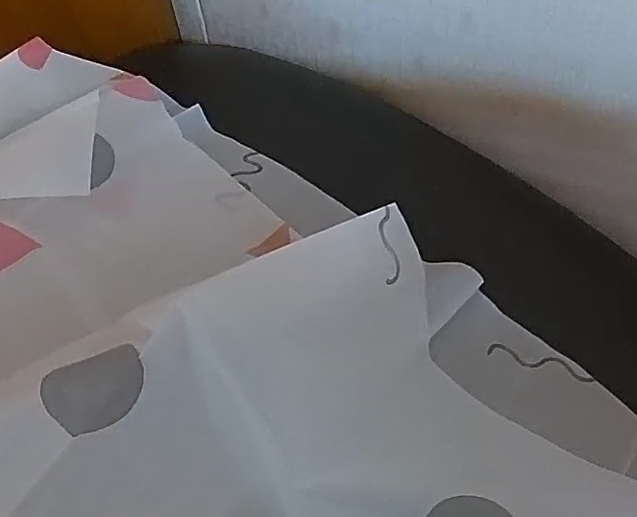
What is the true 3D distance from pixel (2,130) to pixel (85,469)? (in cm) No need to be exact.
Roughly 19 centimetres.
Out of pixel (162,224) and pixel (257,347), which one is the farther away?
Farther: pixel (162,224)
Distance from camera to pixel (85,469): does it exceed 30 centimetres?
No
Give the 3D distance separating pixel (162,224) and pixel (112,276). (in cm) No need to be exact.
3 centimetres or so.
Find which of pixel (84,190) and pixel (423,286) lies farther from the camera.
Pixel (84,190) is the farther one.
